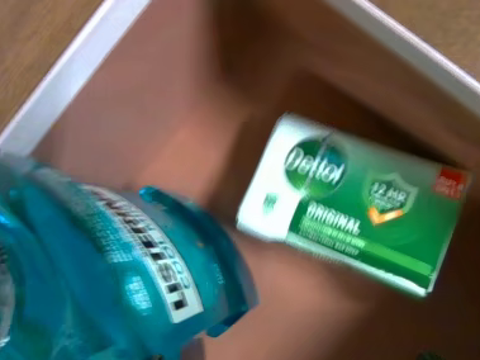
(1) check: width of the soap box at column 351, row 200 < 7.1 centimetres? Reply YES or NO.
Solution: YES
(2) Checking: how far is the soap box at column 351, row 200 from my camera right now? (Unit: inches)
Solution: 7 inches
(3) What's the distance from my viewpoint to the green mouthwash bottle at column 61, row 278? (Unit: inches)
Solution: 4 inches
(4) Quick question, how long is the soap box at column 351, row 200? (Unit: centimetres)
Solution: 9 centimetres
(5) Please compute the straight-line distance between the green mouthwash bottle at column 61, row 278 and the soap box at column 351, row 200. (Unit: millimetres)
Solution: 120 millimetres
